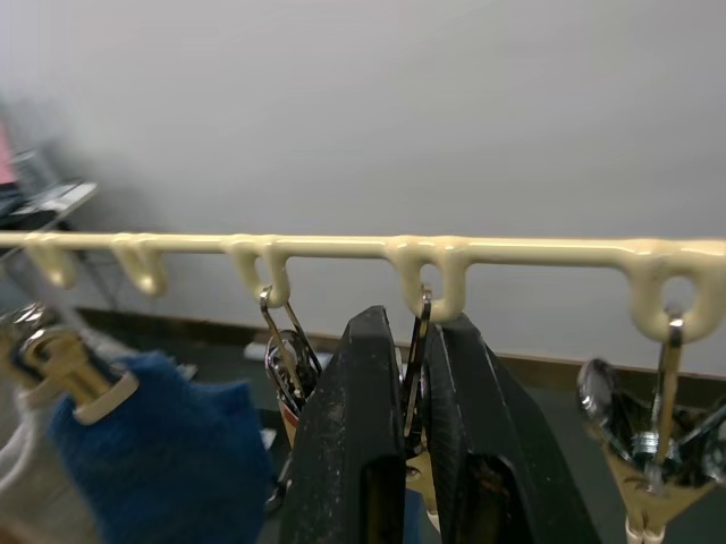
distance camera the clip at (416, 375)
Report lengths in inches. about 3.6 in
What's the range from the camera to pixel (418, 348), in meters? about 0.090 m
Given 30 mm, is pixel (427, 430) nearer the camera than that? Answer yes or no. no
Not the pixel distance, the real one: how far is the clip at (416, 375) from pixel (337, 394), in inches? about 1.1 in
